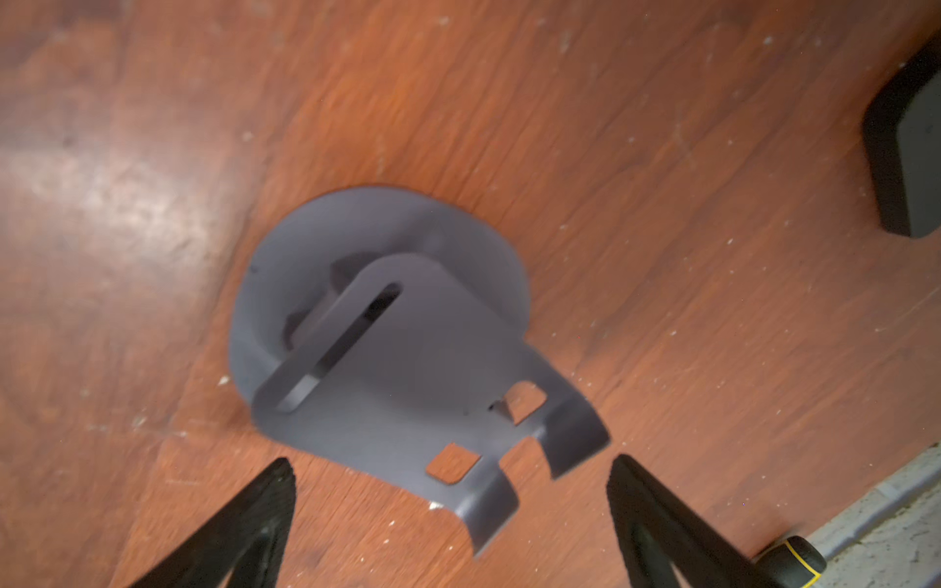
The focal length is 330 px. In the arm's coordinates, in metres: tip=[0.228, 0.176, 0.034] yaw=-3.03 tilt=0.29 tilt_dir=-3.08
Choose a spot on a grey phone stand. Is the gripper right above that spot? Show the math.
Grey phone stand: at (341, 309)
Going straight down, the gripper lands at: (435, 407)
Gap right in the image ≈ -0.024 m
Gap up in the image ≈ 0.051 m
Image right, in the arm's axes = (cos(yaw), sin(yaw)) = (cos(-3.03), sin(-3.03)) = (-0.994, -0.111)
Image up, in the arm's axes = (-sin(yaw), cos(yaw)) = (0.111, -0.994)
Move = gap right × image right + gap up × image up = -0.024 × (-0.994, -0.111) + 0.051 × (0.111, -0.994) = (0.030, -0.048) m
Target = tip + move = (0.228, 0.176) + (0.030, -0.048) = (0.258, 0.128) m
Distance to move = √(0.030² + (-0.048)²) = 0.057 m
Lined up (within 0.02 m)? 0.057 ≥ 0.02, so no
